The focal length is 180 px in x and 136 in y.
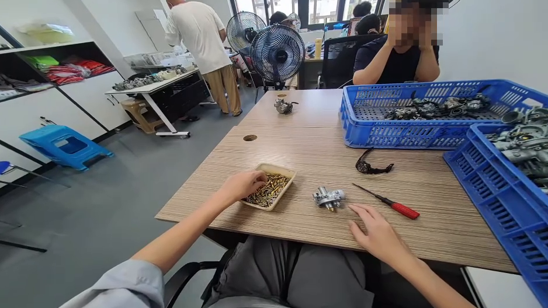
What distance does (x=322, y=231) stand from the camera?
40.5 cm

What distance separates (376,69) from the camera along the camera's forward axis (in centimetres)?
103.9

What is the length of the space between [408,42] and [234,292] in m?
1.51

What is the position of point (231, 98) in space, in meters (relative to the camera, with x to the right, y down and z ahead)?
(-0.557, -0.939, 2.490)

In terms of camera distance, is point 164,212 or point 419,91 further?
point 419,91

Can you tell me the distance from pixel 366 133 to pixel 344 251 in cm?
49.6

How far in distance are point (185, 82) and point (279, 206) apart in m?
3.04

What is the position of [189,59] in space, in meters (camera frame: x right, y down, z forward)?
(-1.037, -1.516, 2.407)

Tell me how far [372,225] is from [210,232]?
80.9 centimetres

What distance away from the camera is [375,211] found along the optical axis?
1.267ft

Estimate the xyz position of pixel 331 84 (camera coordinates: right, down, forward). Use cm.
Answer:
(56.1, -88.5, 188.1)

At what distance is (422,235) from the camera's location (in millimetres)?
375

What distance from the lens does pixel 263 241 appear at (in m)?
0.55

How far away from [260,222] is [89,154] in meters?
2.63

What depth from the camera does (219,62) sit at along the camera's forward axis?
6.512 ft

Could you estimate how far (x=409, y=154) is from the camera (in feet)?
2.06

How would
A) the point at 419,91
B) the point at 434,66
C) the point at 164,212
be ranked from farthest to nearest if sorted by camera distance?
the point at 434,66 → the point at 419,91 → the point at 164,212

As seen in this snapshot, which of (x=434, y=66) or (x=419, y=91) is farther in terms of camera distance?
(x=434, y=66)

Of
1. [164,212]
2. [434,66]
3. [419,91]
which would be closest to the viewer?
[164,212]

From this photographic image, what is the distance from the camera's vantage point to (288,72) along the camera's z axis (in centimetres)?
164.5

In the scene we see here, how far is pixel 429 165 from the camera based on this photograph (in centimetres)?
55.3

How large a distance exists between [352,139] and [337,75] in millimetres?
1534
